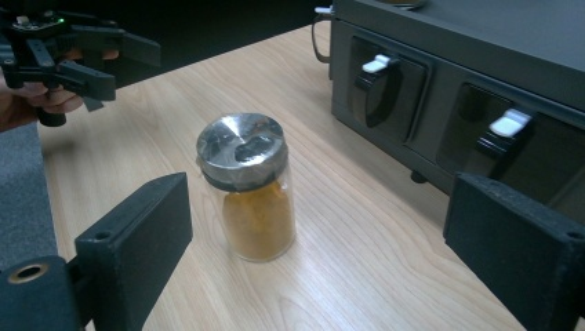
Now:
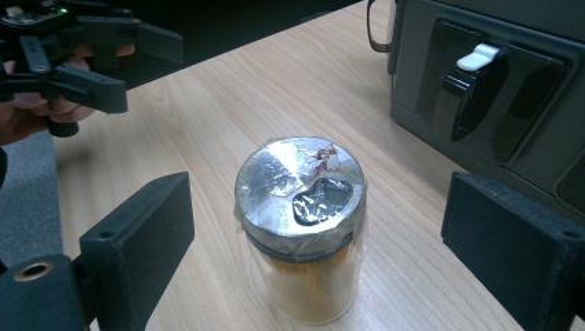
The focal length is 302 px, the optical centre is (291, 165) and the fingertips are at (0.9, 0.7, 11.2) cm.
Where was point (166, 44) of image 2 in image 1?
[146, 51]
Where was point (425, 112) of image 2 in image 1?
[349, 105]
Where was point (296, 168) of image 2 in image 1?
[239, 131]
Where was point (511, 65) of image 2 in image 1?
[403, 72]
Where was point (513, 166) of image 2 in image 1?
[410, 144]
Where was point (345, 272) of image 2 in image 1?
[278, 208]
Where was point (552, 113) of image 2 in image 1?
[426, 104]
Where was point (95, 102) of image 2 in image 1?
[90, 92]
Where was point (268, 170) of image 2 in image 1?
[220, 132]
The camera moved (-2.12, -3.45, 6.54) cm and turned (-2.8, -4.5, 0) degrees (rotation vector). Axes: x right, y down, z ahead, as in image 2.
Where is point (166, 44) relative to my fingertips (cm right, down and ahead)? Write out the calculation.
Match in image 1: (146, 51)
Lens distortion: small
With the camera's turn undone = (146, 51) rotated by (2.8, 4.5, 0) degrees = (172, 38)
Parallax in x = 172 - 166 = 6 px, too small to triangulate
Estimated depth ~ 27.7 cm
Right of the camera ~ -11.6 cm
Down from the camera ~ -11.2 cm
From the fingertips = (right, down, depth) - fingertips = (-11.6, -11.2, 27.7) - (0.9, 0.7, 11.2) = (-12.5, -11.9, 16.5) cm
Between the fingers? no
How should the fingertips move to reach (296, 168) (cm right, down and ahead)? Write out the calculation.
Match in image 1: (239, 131)
Lens distortion: small
With the camera's turn undone = (239, 131) rotated by (2.8, 4.5, 0) degrees = (263, 116)
Parallax in y = 116 - 168 = -52 px
Pixels from centre = 116 - 165 = -49 px
Depth = (focal length * move down - pixels from centre * move ahead) / parallax = (302 * (-3.45) - (-49) * 6.54) / (-52) = (-1041.9 - (-320.46)) / (-52) = -721.44 / (-52) = 13.9 cm
Right of the camera = (x - centre x) * depth / focal length = (296 - 291) * 13.9 / 302 = 0.2 cm
Down from the camera = (y - centre y) * depth / focal length = (168 - 165) * 13.9 / 302 = 0.1 cm
From the fingertips = (right, down, depth) - fingertips = (0.2, 0.1, 13.9) - (0.9, 0.7, 11.2) = (-0.7, -0.6, 2.7) cm
Between the fingers? no
